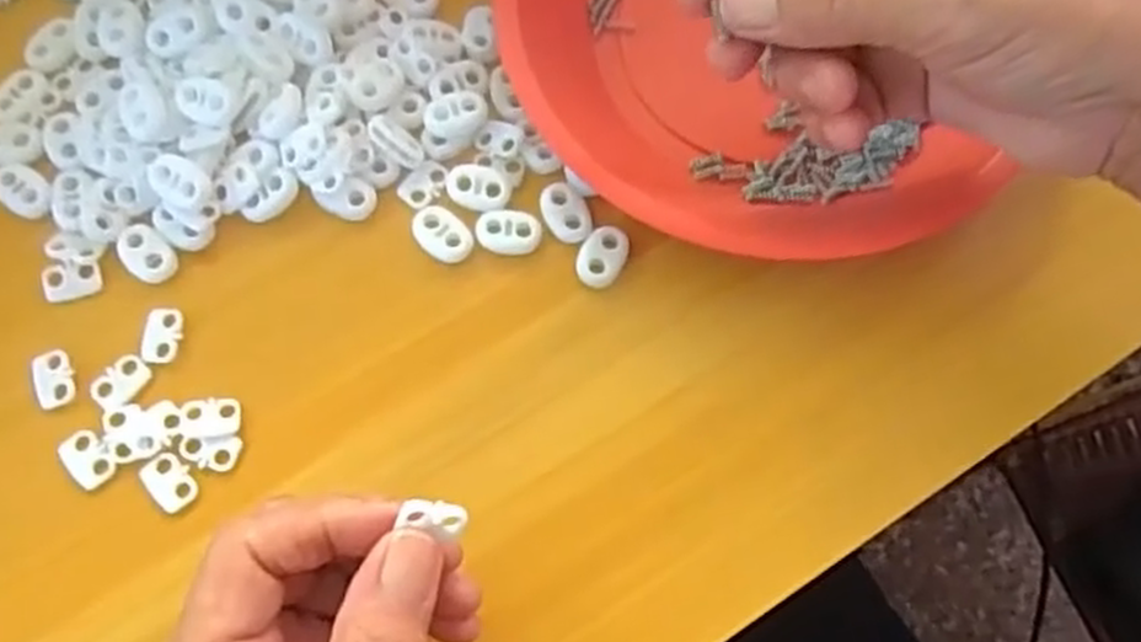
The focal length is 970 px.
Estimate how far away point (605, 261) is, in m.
0.33
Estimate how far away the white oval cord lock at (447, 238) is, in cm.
33.2
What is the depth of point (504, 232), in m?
0.33
